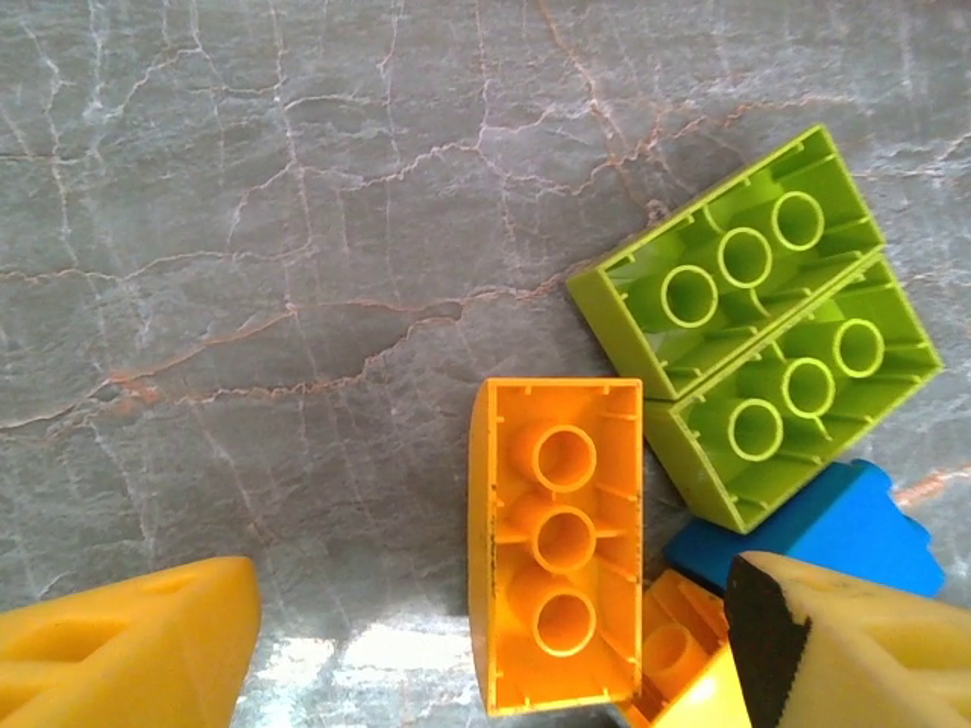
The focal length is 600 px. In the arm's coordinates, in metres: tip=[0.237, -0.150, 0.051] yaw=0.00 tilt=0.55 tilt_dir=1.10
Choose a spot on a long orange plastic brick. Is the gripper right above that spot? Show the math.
Long orange plastic brick: at (554, 446)
Going straight down, the gripper lands at: (437, 527)
Gap right in the image ≈ 0.022 m
Gap up in the image ≈ 0.018 m
Image right, in the arm's axes = (cos(yaw), sin(yaw)) = (cos(0.00), sin(0.00)) = (1.000, 0.000)
Image up, in the arm's axes = (-sin(yaw), cos(yaw)) = (0.000, 1.000)
Move = gap right * image right + gap up * image up = 0.022 * (1.000, 0.000) + 0.018 * (0.000, 1.000) = (0.022, 0.018) m
New position = tip + move = (0.237, -0.150) + (0.022, 0.018) = (0.259, -0.132) m
Length of the move = sqrt(0.022^2 + 0.018^2) = 0.028 m
Lined up (within 0.02 m)? 0.028 >= 0.02, so no
